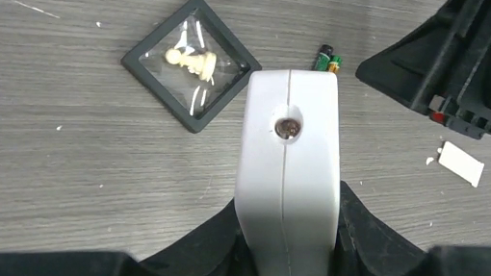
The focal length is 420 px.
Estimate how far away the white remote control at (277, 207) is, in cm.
8.2
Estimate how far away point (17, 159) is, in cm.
25.4
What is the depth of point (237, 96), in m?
0.318
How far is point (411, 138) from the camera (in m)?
0.398
